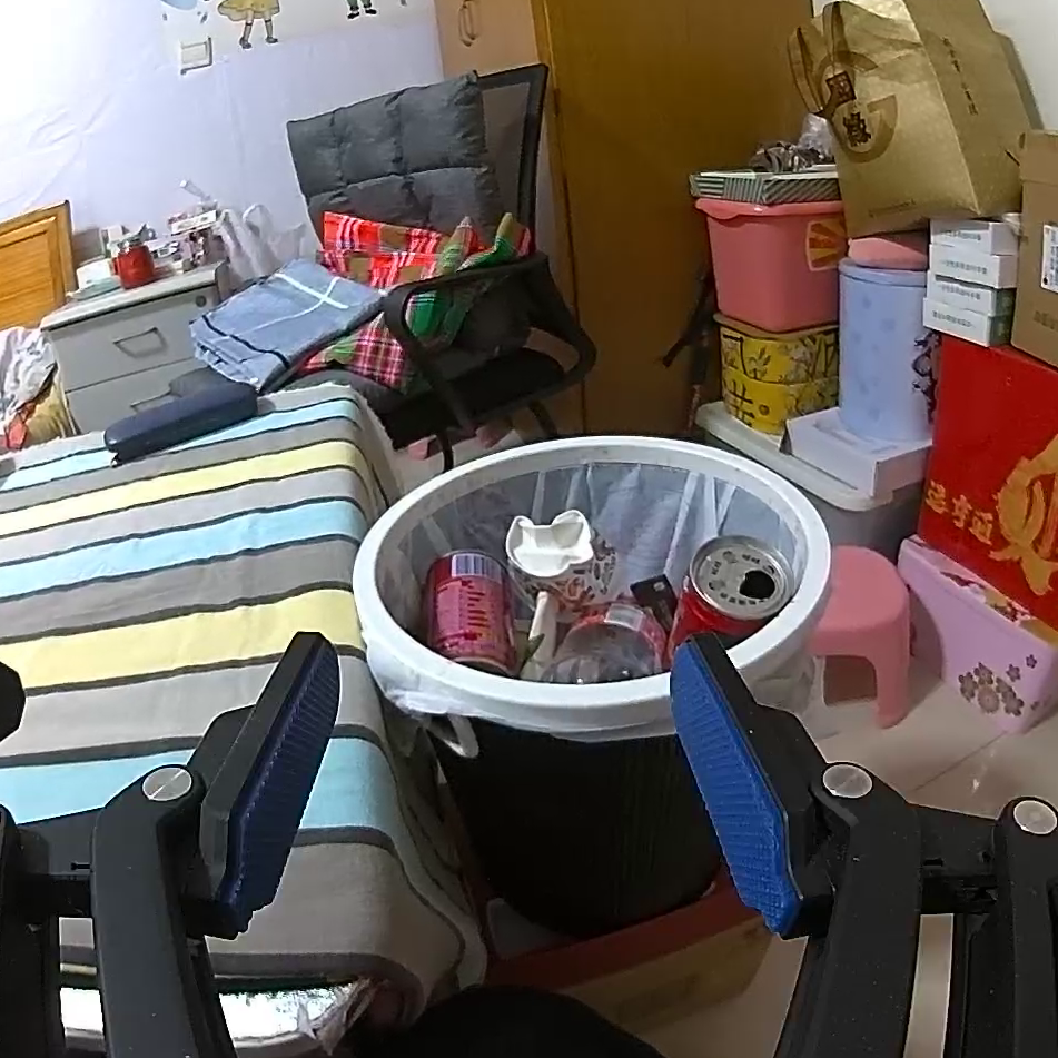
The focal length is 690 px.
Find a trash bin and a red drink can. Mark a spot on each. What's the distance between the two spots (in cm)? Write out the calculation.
Trash bin: at (572, 782), depth ≈ 28.3 cm
Red drink can: at (467, 586), depth ≈ 36.0 cm
Gap across the image ≈ 9.2 cm
Depth gap = 36.0 - 28.3 = 7.7 cm
Total distance = √(gap across the image² + depth gap²) = √(9.2² + 7.7²) = 12.0 cm
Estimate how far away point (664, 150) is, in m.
1.01
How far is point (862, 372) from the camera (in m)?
0.88
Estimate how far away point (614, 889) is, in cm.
33.4
